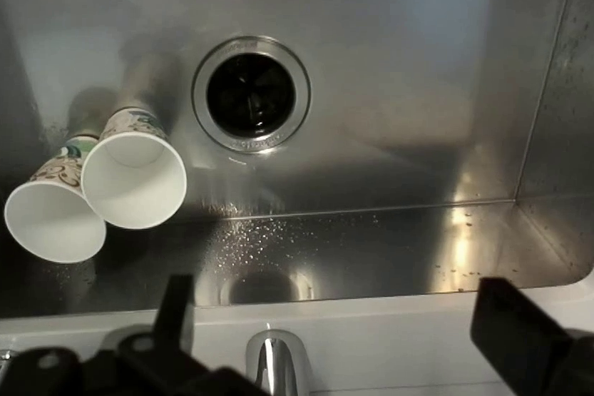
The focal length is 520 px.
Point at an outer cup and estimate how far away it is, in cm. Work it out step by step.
Pixel: (57, 227)
Opposite edges: (49, 160), (59, 261)
Size in the image = sqrt((59 - 49)**2 + (261 - 160)**2) = 101 px
Actual size ~ 9.4 cm
Depth = focal length * actual size / size in the image = 520 * 9.4 / 101 = 48.4 cm
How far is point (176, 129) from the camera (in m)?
0.54
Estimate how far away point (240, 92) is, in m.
0.53
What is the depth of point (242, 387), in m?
0.09
